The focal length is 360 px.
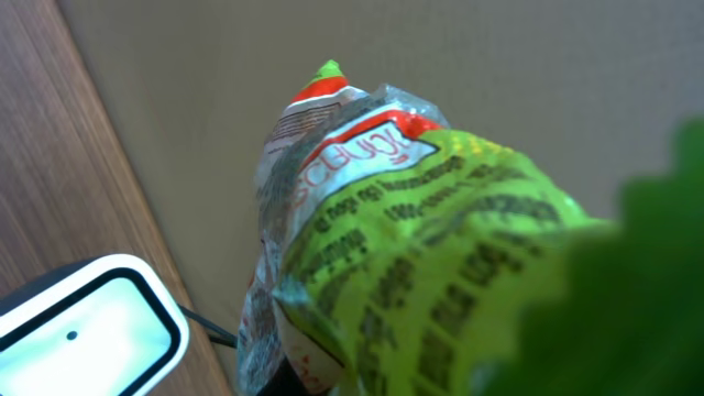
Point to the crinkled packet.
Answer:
(407,221)

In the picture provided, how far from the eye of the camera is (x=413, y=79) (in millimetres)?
217

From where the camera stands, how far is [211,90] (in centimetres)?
27.2

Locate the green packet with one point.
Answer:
[440,242]

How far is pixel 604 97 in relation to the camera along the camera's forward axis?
185 millimetres

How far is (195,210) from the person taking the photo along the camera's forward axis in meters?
0.319

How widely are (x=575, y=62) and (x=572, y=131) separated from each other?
0.036 m

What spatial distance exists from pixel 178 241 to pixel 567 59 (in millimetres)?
338

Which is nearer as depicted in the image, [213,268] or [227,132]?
[227,132]

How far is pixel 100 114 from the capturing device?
0.310 m

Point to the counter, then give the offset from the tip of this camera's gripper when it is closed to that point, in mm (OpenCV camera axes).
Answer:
(44, 165), offset (-228, -58, 170)

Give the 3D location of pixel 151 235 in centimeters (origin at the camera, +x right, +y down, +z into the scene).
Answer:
(-18.6, 3.7, 33.5)

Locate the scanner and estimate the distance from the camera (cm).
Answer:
[89, 320], 19.9 cm

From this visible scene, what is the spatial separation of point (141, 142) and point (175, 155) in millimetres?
39

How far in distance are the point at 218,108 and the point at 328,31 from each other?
10.7 centimetres

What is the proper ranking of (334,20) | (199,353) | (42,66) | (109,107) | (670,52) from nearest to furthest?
(670,52) → (334,20) → (42,66) → (109,107) → (199,353)

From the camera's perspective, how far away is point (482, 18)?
0.636 ft

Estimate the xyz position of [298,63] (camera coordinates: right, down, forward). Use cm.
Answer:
(-3.4, -9.0, 24.1)

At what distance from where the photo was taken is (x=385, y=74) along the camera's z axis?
0.729 feet

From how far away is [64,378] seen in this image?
190 mm

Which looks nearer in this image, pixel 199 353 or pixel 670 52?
pixel 670 52
